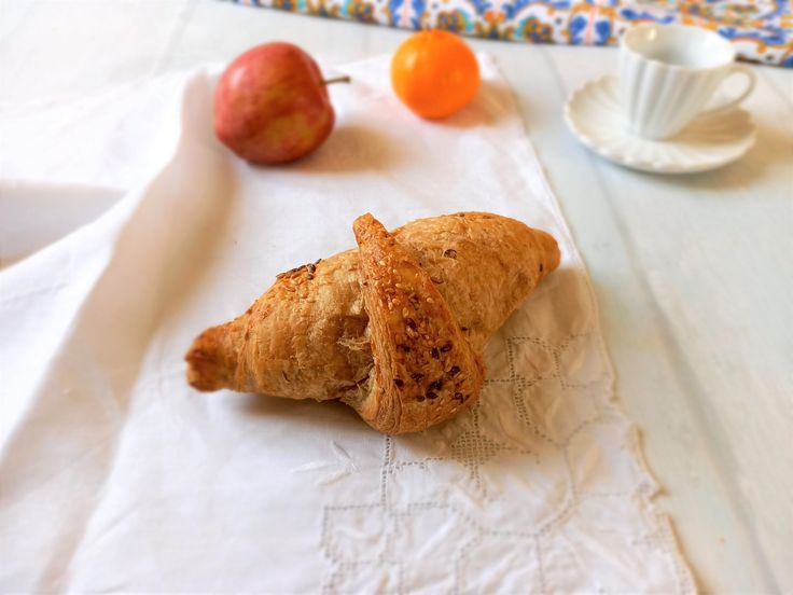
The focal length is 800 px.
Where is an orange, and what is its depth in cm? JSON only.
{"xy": [434, 73], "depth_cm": 49.7}
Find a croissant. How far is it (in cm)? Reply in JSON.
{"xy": [383, 319], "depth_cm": 33.0}
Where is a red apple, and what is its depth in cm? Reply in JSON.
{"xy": [273, 105], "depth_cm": 46.3}
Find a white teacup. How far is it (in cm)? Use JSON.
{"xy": [673, 77], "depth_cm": 46.7}
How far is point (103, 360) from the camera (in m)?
0.375
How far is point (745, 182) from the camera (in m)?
0.484
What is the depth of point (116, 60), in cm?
58.5
